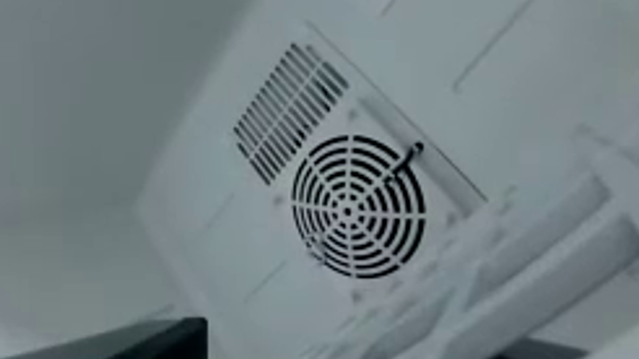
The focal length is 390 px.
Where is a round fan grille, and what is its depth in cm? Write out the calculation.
Location: (359, 204)
Edge pixels: (340, 134), (376, 277)
Apparent span = sqrt((376 - 340)^2 + (277 - 134)^2) = 147 px
Actual span: about 8.1 cm
Depth = focal length * actual span / apparent span = 390 * 8.1 / 147 = 21.5 cm
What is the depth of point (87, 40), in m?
0.18
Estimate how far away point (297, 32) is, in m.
0.23
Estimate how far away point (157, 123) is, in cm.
27.2
